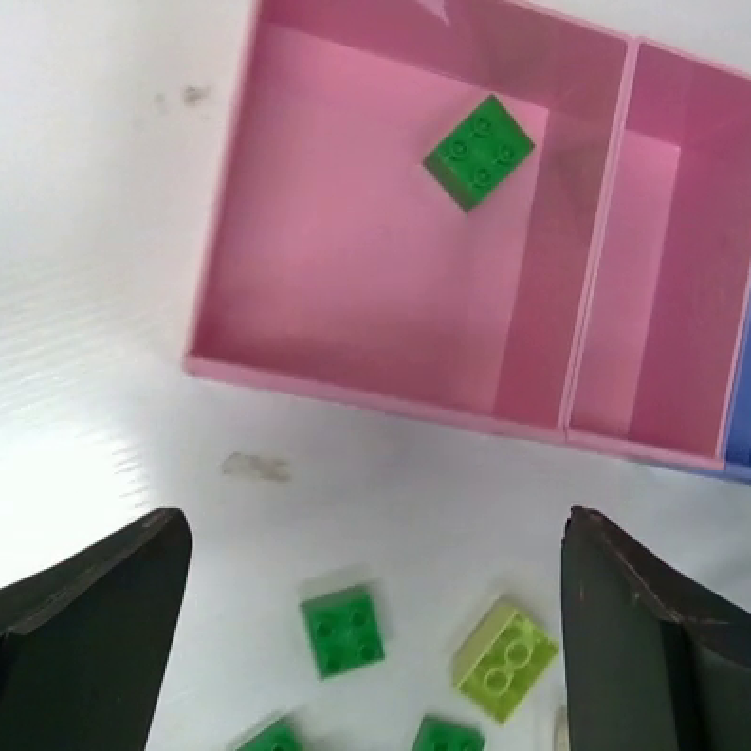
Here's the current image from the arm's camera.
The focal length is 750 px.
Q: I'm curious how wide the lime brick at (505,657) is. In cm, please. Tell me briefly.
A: I'd say 3.6 centimeters.
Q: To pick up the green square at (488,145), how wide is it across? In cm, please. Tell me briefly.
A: About 4.3 centimeters across.
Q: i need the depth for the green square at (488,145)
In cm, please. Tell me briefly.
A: I'd say 33.6 centimeters.
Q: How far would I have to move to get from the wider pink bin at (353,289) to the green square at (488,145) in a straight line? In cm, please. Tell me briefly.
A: About 8.9 centimeters, straight-line.
